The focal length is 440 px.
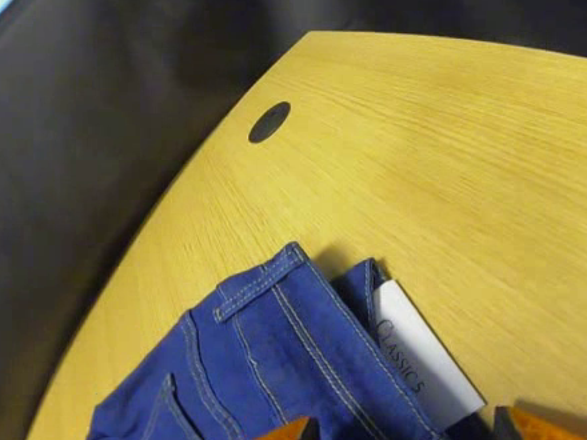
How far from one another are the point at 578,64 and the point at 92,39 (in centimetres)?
48.6

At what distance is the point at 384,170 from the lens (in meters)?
0.239

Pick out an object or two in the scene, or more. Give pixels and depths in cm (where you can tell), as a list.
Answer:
- white tag [422,370]: 15.1 cm
- jeans [271,383]

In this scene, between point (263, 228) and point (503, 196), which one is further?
point (263, 228)

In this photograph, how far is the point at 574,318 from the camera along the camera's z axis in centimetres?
12.0

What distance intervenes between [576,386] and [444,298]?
0.226ft

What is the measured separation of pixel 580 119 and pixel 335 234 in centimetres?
14.7

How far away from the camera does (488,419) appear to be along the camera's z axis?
12.2 centimetres

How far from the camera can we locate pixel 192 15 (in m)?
0.466

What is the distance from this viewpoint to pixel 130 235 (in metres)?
0.524

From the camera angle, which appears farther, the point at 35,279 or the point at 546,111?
the point at 35,279

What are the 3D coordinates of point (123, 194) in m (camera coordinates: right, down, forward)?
(-0.215, -0.038, 0.506)

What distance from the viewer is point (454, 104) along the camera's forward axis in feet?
0.746

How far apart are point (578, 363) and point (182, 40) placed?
0.526 metres

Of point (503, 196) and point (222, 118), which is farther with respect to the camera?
point (222, 118)

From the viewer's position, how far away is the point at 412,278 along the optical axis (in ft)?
0.596

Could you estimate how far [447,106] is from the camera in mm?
231

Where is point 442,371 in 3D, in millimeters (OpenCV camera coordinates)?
(54, 66, 145)
